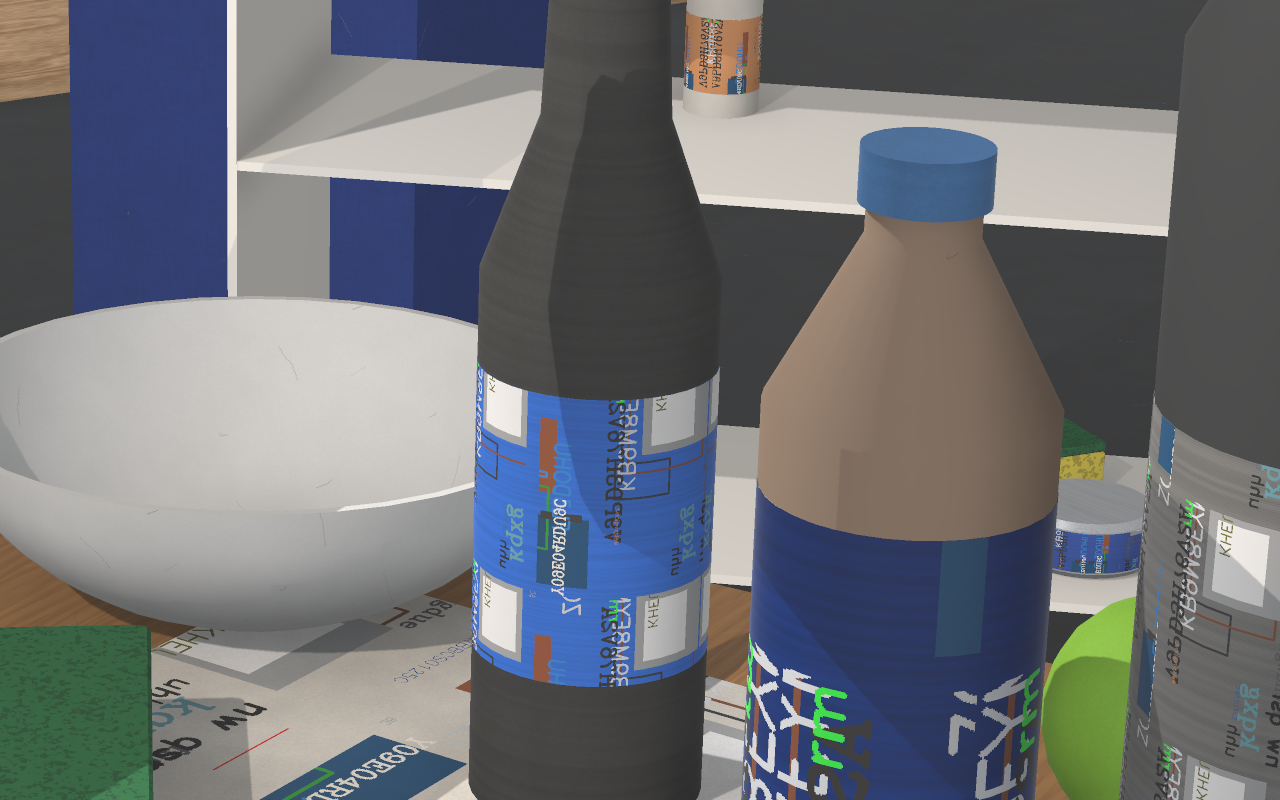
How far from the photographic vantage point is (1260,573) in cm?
74.8

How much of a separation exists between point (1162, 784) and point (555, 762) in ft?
0.620

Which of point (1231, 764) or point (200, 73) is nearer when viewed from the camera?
point (1231, 764)

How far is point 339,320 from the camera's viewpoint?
113.7 cm

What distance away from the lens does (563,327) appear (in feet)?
2.879

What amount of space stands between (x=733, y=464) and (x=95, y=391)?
50.15 inches

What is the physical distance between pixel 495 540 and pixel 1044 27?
370.9cm

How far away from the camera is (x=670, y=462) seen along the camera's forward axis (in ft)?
2.934

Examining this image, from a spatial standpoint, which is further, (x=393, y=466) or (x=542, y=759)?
(x=393, y=466)

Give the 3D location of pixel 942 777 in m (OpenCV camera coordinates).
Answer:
(0.067, 0.084, 0.817)

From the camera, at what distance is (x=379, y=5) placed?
3050 millimetres

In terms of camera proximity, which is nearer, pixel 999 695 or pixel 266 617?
pixel 999 695

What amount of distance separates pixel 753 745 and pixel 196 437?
0.335 meters

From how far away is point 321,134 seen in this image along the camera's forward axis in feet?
7.238

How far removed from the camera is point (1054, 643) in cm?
272.1

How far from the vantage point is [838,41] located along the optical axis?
4.440 meters

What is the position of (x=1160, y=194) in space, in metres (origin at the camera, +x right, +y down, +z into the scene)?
(0.304, -0.120, 2.147)
